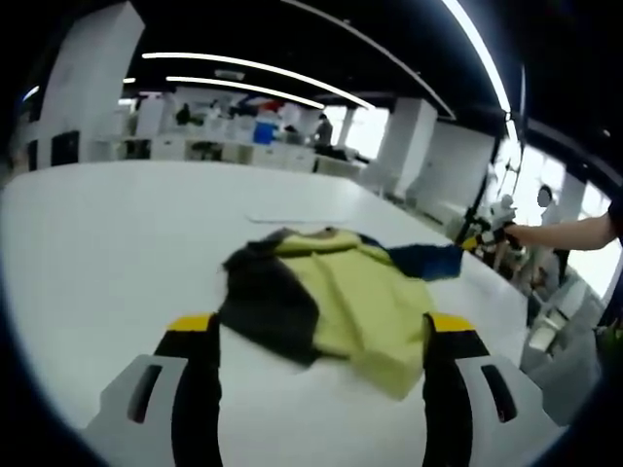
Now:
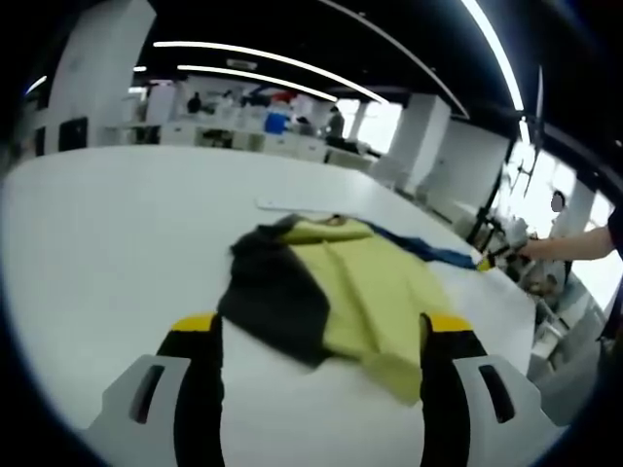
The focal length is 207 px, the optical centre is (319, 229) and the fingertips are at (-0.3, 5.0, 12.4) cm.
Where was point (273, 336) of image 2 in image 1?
[266, 339]
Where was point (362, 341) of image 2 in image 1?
[350, 342]
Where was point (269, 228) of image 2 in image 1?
[259, 244]
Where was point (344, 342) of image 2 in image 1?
[333, 343]
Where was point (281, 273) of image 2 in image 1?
[272, 283]
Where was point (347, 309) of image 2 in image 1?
[335, 314]
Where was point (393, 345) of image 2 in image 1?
[379, 345]
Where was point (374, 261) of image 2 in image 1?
[361, 269]
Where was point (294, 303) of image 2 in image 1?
[285, 309]
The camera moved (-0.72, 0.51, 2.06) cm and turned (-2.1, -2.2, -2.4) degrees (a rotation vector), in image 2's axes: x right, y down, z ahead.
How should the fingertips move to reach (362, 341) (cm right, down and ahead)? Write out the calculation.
Same point in image 1: (350, 342)
Lens distortion: too large to triangulate
Depth ≈ 18.1 cm
Right of the camera ≈ 4.3 cm
Down from the camera ≈ 11.2 cm
From the fingertips = (right, down, depth) - fingertips = (4.3, 11.2, 18.1) - (-0.3, 5.0, 12.4) = (4.6, 6.2, 5.7) cm
Between the fingers? no
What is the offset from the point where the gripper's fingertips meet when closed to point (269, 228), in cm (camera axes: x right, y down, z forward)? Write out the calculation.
Same point in image 1: (259, 244)
Lens distortion: small
Without the rotation = (259, 244) rotated by (2.1, 2.2, 2.4) degrees = (267, 234)
Parallax in y = 234 - 228 = 6 px, too small to triangulate
Depth ≈ 32.2 cm
Right of the camera ≈ -8.0 cm
Down from the camera ≈ -0.2 cm
From the fingertips = (right, down, depth) - fingertips = (-8.0, -0.2, 32.2) - (-0.3, 5.0, 12.4) = (-7.7, -5.2, 19.8) cm
Between the fingers? no
